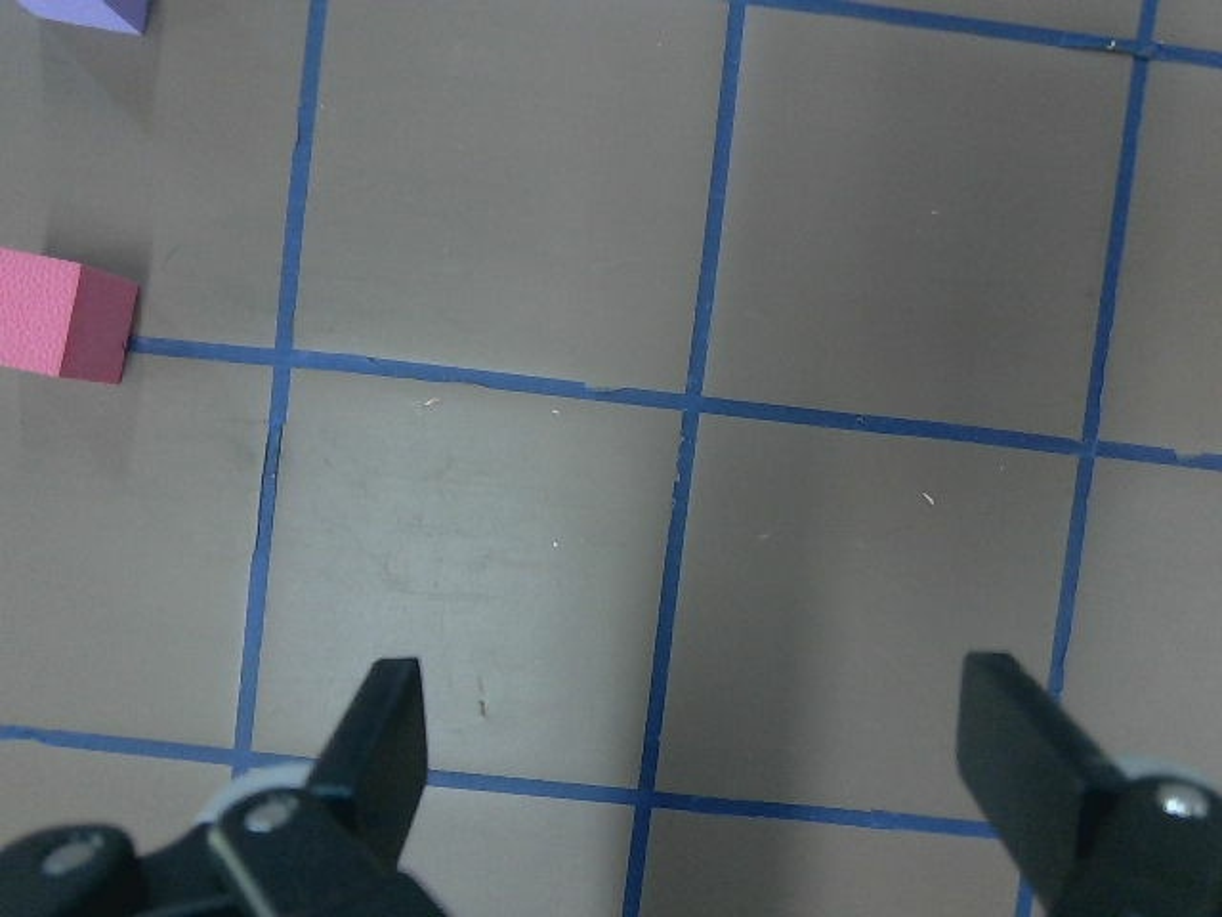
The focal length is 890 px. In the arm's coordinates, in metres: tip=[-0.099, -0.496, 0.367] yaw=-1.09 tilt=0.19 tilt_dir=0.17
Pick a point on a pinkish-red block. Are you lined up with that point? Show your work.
Pinkish-red block: at (67, 314)
Where the gripper would land: (624, 509)
Gap right in the picture ~ -0.285 m
Gap up in the picture ~ 0.109 m
Picture right, in the arm's axes = (cos(yaw), sin(yaw)) = (cos(-1.09), sin(-1.09)) = (0.462, -0.887)
Picture up, in the arm's axes = (-sin(yaw), cos(yaw)) = (0.887, 0.462)
Move = gap right * picture right + gap up * picture up = -0.285 * (0.462, -0.887) + 0.109 * (0.887, 0.462) = (-0.035, 0.303) m
New position = tip + move = (-0.099, -0.496) + (-0.035, 0.303) = (-0.134, -0.193) m
Distance to move = sqrt((-0.035)**2 + 0.303**2) = 0.305 m
Lined up (within 0.02 m)? 0.305 >= 0.02, so no
